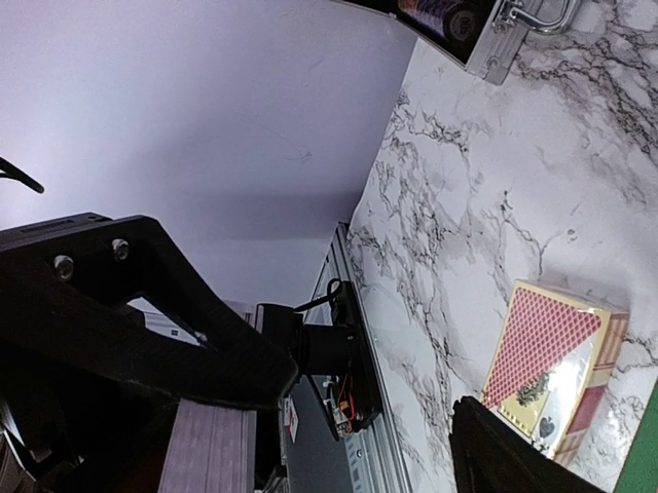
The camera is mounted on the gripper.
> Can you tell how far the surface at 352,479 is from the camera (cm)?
approximately 36.4 cm
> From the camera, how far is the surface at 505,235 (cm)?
approximately 21.0 cm
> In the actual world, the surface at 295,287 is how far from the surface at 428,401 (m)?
approximately 0.431 m
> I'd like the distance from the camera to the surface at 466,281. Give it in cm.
approximately 24.5 cm
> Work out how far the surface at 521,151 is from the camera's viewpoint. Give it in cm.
approximately 20.0 cm
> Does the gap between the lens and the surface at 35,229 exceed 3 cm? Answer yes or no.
yes
